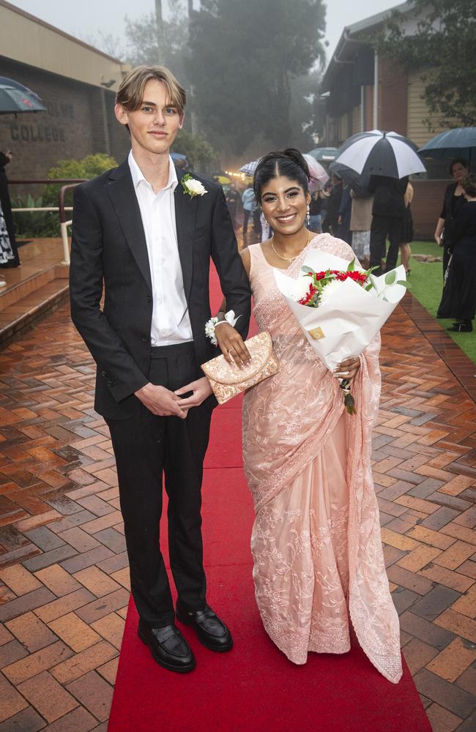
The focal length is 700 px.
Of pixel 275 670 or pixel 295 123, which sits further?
pixel 295 123

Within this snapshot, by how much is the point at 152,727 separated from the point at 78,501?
190cm

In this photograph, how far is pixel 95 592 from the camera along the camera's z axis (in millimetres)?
3275

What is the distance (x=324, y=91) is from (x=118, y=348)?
34.0m

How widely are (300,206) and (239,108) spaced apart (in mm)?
45351

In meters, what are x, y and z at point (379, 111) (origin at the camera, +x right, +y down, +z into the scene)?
(3.46, -6.22, 17.08)

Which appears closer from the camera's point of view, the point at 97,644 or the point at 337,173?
the point at 97,644

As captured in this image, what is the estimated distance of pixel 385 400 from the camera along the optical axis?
5.80 meters

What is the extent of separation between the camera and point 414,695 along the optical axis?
8.43 ft

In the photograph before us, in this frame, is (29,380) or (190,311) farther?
(29,380)

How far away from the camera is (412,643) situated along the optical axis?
2.89 m

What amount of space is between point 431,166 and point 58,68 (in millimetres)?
9363

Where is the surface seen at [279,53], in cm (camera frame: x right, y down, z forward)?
(271, -2047, 4578)

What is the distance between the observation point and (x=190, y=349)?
2613mm

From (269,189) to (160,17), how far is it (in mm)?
26180

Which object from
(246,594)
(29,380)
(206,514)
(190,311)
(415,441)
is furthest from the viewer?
(29,380)

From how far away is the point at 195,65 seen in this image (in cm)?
4575

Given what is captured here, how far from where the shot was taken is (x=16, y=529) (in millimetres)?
3877

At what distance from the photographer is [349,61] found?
2170 centimetres

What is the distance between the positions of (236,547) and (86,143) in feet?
61.3

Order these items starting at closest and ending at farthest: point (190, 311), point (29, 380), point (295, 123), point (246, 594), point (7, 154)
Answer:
1. point (190, 311)
2. point (246, 594)
3. point (29, 380)
4. point (7, 154)
5. point (295, 123)

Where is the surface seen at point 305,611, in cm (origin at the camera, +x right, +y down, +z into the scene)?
(26, 95, 271)

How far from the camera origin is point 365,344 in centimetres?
246
